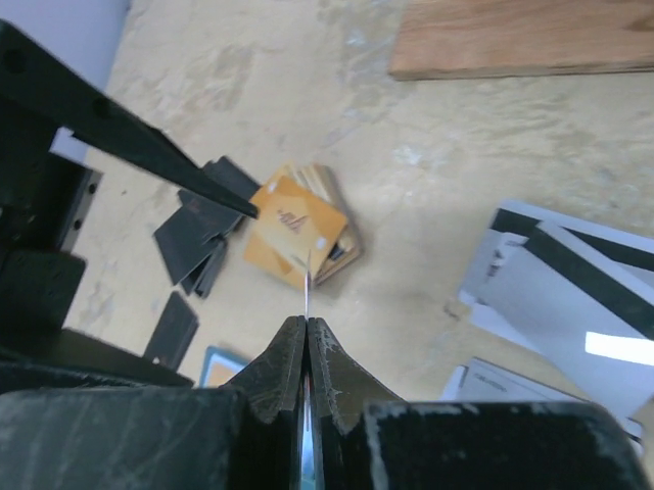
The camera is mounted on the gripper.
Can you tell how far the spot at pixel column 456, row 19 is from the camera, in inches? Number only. 12.0
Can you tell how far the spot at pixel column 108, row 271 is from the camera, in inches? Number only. 22.8
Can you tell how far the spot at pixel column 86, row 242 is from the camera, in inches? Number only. 25.4
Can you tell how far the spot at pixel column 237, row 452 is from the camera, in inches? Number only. 1.3
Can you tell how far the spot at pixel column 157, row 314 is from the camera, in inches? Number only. 18.9
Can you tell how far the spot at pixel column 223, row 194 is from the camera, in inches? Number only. 8.0
